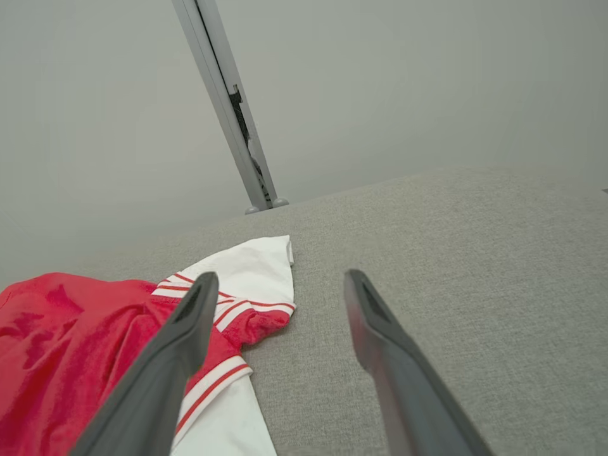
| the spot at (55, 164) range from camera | 67 cm |
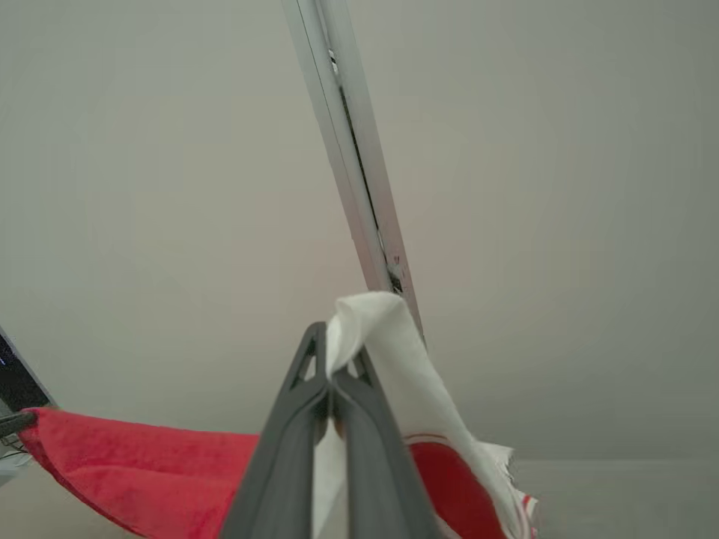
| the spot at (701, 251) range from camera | 45 cm |
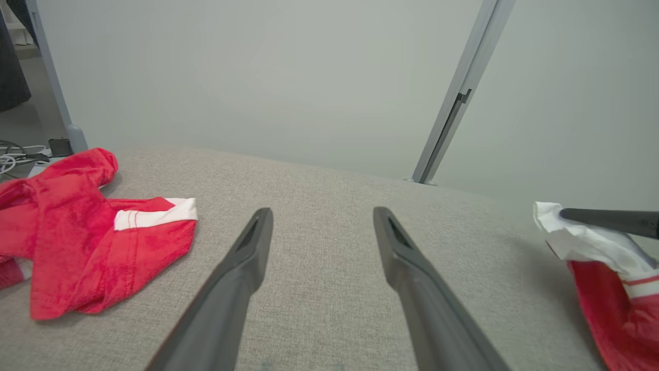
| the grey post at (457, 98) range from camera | 64 cm |
